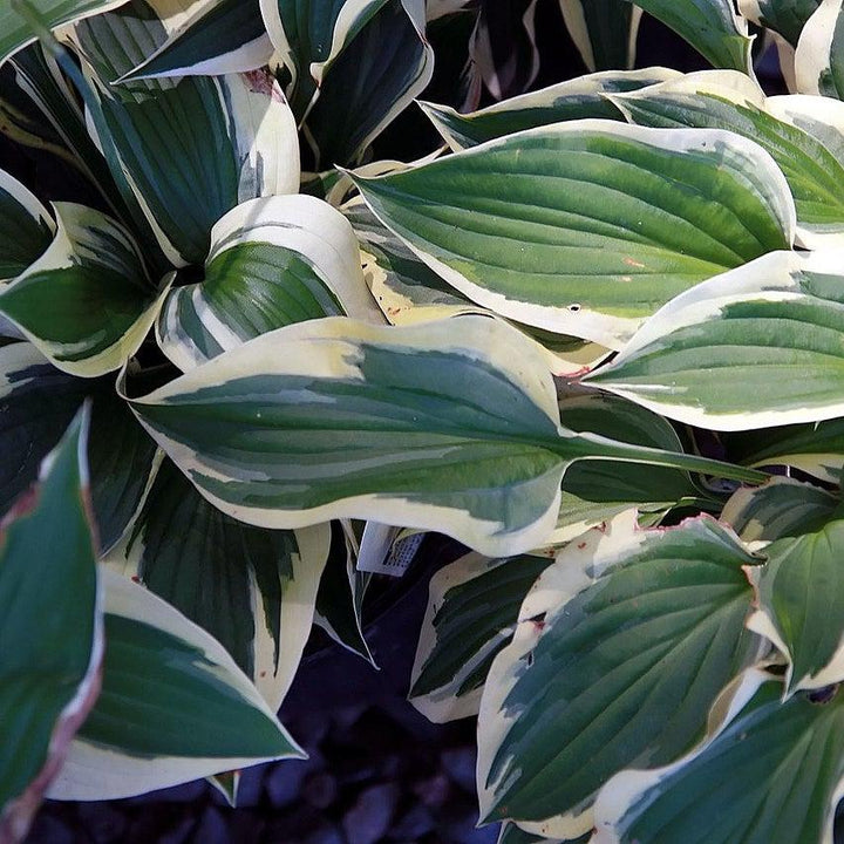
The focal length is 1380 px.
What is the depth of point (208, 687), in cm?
43.7
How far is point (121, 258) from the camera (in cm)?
54.5
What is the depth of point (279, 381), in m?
0.446
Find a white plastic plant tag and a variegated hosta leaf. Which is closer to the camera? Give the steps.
White plastic plant tag: pixel (386, 550), depth ≈ 52.2 cm
Variegated hosta leaf: pixel (383, 429), depth ≈ 45.4 cm
Comparison: 45.4 < 52.2
Answer: variegated hosta leaf
